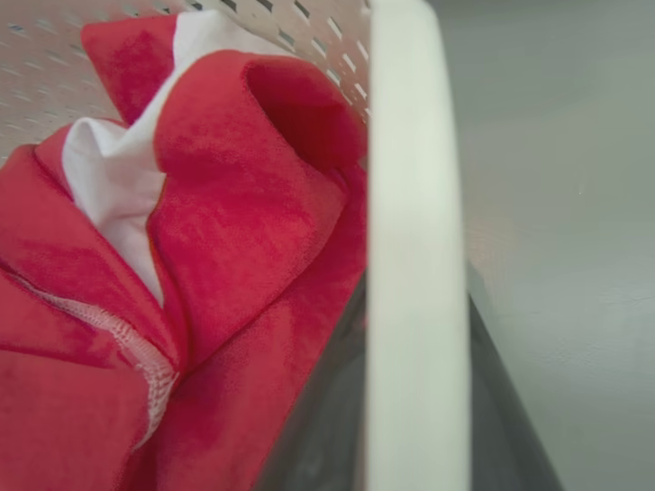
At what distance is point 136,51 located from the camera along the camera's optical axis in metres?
0.163

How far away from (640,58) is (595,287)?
10.5 centimetres

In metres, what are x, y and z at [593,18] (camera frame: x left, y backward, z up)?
(-0.120, -0.184, 0.105)

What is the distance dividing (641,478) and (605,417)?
0.083 ft

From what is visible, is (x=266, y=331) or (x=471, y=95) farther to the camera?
(x=471, y=95)

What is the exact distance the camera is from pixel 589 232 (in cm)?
16.7

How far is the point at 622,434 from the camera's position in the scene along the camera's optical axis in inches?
5.77

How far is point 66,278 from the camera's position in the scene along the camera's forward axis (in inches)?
6.33

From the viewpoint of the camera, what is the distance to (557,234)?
173mm

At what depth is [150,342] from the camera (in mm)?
156

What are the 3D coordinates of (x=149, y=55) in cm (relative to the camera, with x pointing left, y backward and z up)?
(5.7, -16.1, 6.2)

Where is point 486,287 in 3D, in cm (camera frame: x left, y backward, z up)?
(-6.8, -18.1, -1.8)

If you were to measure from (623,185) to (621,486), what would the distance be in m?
0.121

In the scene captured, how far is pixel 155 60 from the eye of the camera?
0.160 metres

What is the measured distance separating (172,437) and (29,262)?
0.237 ft

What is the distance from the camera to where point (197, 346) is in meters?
0.159

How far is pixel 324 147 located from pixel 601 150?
0.118 metres

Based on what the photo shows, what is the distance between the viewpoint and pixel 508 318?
0.574ft

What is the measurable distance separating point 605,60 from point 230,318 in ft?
0.621

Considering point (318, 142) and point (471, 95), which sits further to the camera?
point (471, 95)
